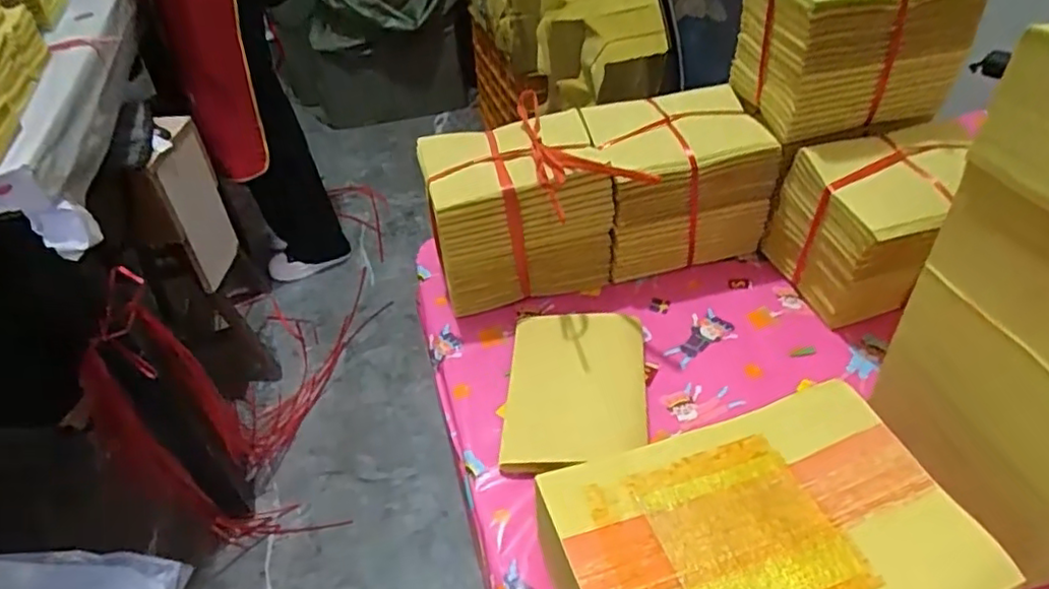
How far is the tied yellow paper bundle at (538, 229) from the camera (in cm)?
65.0
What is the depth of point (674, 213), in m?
0.616
